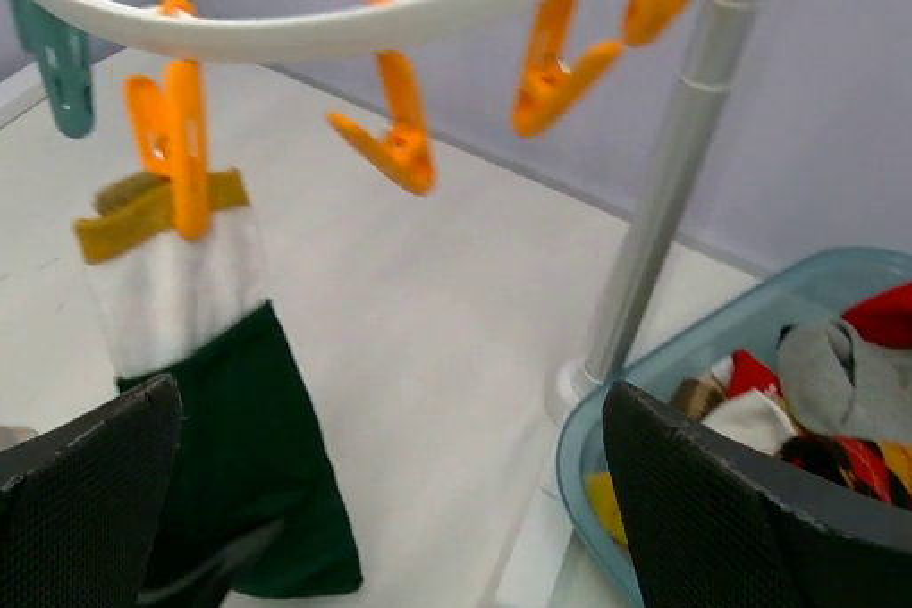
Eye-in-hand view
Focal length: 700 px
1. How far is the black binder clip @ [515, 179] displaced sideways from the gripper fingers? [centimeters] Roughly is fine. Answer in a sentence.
I can't spot any black binder clip.
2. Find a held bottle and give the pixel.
I don't see any held bottle in this image.
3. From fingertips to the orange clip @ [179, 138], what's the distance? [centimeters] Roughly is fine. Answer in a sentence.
Measured from the fingertips, the orange clip @ [179, 138] is 13 cm away.
